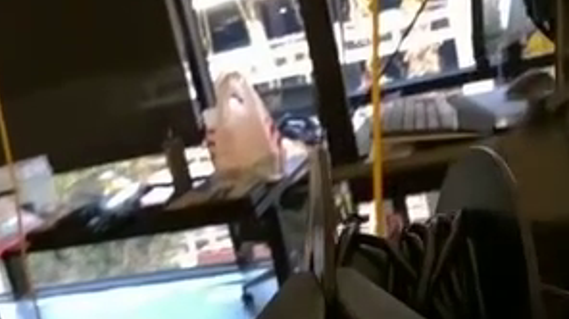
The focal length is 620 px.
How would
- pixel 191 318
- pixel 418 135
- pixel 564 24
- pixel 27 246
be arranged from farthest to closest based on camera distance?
pixel 191 318
pixel 27 246
pixel 418 135
pixel 564 24

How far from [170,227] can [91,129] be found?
1776 millimetres

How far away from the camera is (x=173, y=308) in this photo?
3.405 m

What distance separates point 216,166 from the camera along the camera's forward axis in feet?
7.073

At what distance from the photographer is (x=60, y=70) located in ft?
11.415

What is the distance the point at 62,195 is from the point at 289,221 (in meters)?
0.956

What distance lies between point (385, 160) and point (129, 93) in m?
2.704

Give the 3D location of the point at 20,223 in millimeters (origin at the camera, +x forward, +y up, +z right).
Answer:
(2137, -228, -936)

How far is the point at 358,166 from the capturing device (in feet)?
3.221

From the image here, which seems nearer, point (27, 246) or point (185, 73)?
point (27, 246)

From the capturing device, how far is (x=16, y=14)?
3469 mm

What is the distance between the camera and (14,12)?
3469 millimetres

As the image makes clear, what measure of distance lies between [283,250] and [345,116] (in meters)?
1.329

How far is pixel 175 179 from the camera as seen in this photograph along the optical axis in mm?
2140

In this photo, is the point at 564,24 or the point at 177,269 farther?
the point at 177,269

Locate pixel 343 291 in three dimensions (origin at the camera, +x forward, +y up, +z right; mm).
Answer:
(92, -20, 9)

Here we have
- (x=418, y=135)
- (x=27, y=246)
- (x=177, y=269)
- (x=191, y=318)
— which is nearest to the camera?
(x=418, y=135)

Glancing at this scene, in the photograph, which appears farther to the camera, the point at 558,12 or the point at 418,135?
the point at 418,135

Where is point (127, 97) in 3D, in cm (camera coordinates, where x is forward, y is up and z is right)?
(345.0, 34.6, -87.8)

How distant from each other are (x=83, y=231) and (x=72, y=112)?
5.448 feet

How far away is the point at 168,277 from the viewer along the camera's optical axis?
3.755 meters

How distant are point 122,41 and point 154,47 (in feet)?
0.619

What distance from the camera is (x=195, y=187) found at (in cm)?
215.0
